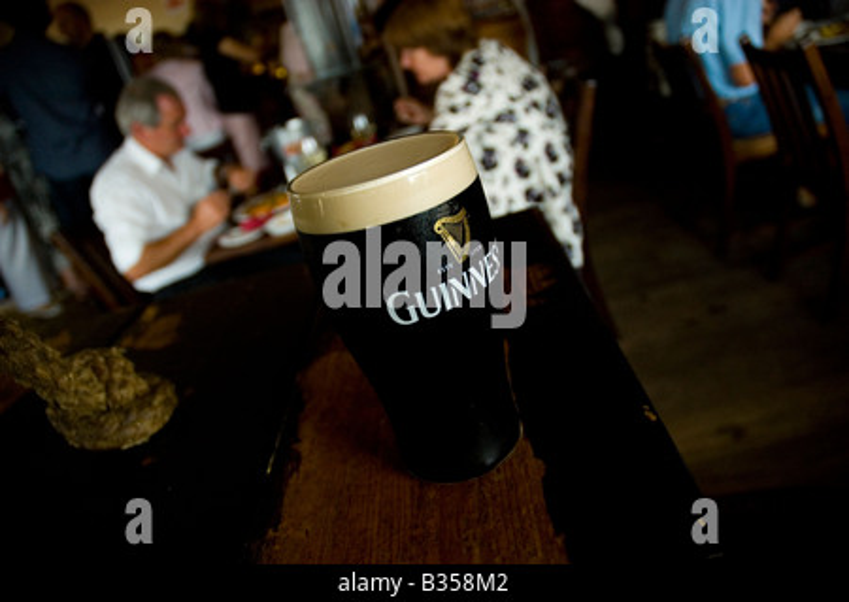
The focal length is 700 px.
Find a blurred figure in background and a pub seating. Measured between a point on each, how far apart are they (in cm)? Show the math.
Blurred figure in background: at (161, 191), depth ≈ 282.4 cm
Pub seating: at (714, 131), depth ≈ 303.4 cm
Gap across the image ≈ 234.4 cm
Depth gap = 303.4 - 282.4 = 21.0 cm
Straight-line distance = √(gap across the image² + depth gap²) = √(234.4² + 21.0²) = 235.3 cm
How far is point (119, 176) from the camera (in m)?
2.69
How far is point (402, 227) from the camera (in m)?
0.68
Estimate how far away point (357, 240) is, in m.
0.69
